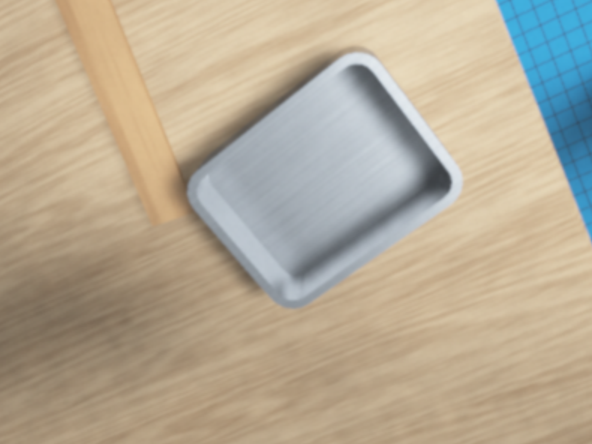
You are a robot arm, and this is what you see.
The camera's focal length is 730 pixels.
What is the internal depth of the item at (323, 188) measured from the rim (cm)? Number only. 2.7
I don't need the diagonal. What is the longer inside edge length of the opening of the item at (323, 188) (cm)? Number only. 8.8
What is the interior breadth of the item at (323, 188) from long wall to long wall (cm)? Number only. 6.6
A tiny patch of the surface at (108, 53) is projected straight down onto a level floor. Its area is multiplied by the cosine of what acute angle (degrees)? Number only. 0
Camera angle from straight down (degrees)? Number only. 19
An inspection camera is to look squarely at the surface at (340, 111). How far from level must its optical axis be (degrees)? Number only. 90
